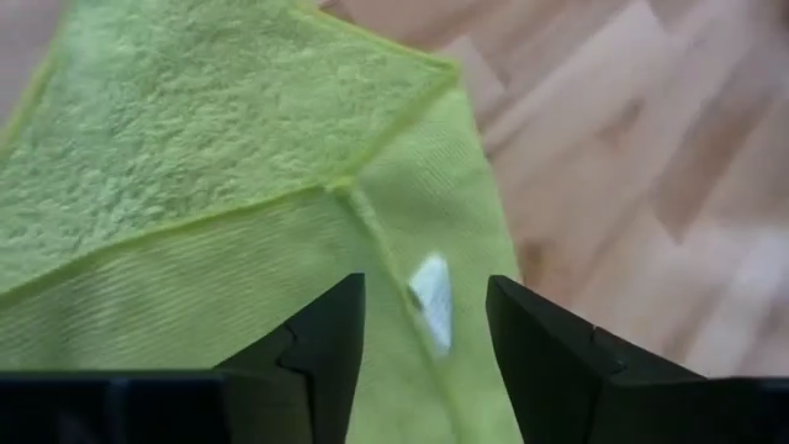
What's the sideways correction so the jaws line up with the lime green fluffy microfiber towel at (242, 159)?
left: 7 cm
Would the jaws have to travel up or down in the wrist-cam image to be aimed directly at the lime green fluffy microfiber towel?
up
